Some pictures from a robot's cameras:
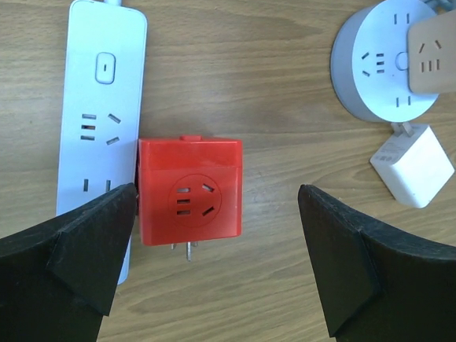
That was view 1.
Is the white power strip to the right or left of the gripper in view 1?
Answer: Left.
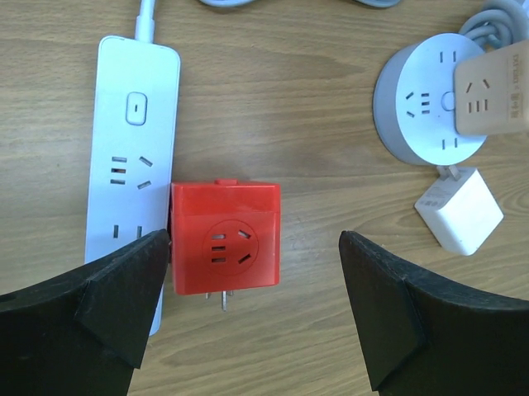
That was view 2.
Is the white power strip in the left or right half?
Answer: Left.
